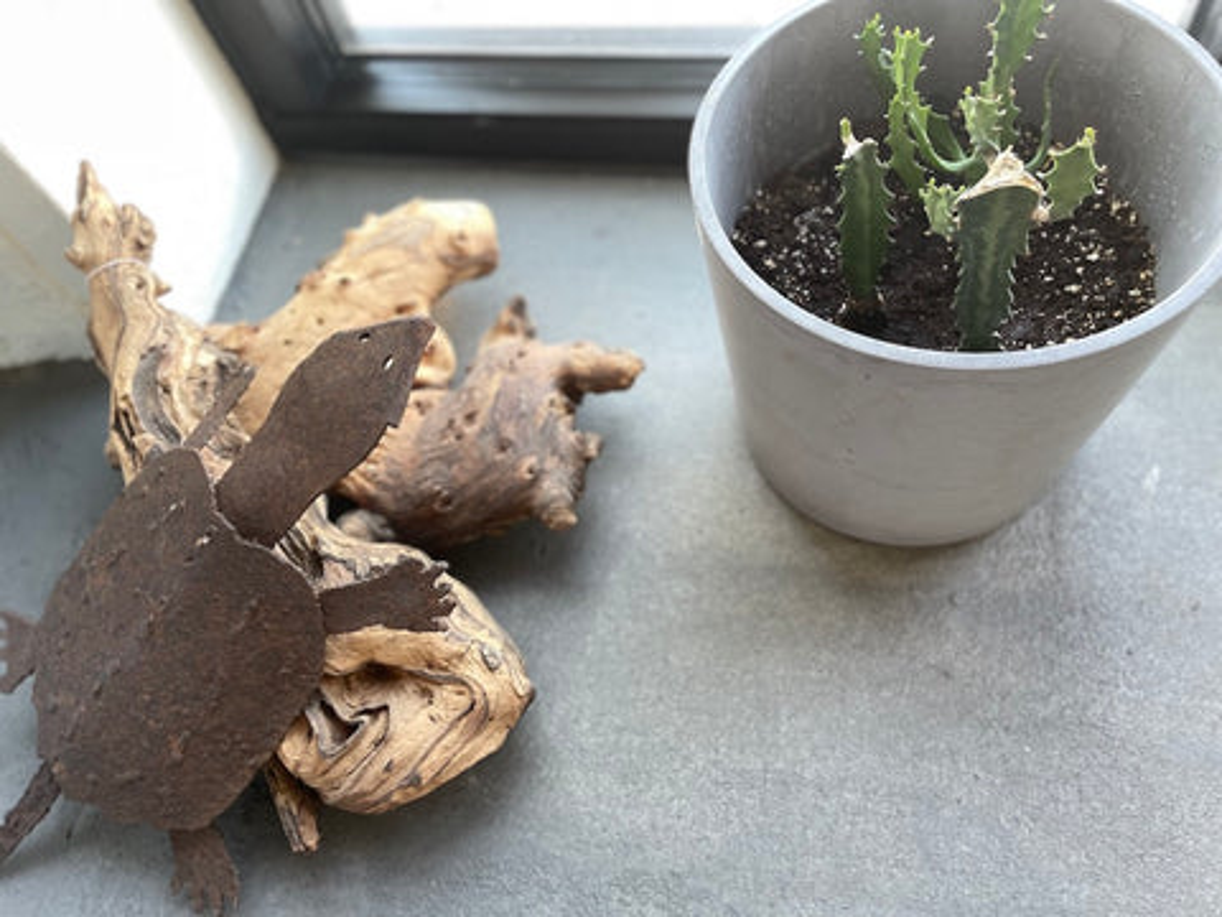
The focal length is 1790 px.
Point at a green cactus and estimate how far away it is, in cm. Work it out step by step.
Location: (991, 248)
Opposite edges: (971, 347), (1011, 154)
Size in pixels = sqrt((1011 - 971)**2 + (347 - 154)**2) = 197 px
Physical size ~ 6.2 cm
Distance from the camera = focal length * physical size / size in pixels = 1790 * 6.2 / 197 = 56.3 cm
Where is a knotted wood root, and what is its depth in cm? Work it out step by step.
Location: (327, 554)
Opposite edges: (82, 166), (449, 778)
Size in pixels = sqrt((449 - 82)**2 + (778 - 166)**2) = 714 px
Physical size ~ 25.1 cm
Distance from the camera = focal length * physical size / size in pixels = 1790 * 25.1 / 714 = 62.9 cm
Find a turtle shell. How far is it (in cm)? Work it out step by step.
Location: (171, 653)
Opposite edges: (141, 821), (197, 459)
Size in pixels = sqrt((197 - 141)**2 + (821 - 459)**2) = 366 px
Physical size ~ 12.5 cm
Distance from the camera = focal length * physical size / size in pixels = 1790 * 12.5 / 366 = 61.1 cm
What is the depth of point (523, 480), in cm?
66.3
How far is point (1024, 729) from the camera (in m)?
0.658
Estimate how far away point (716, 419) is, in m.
0.742
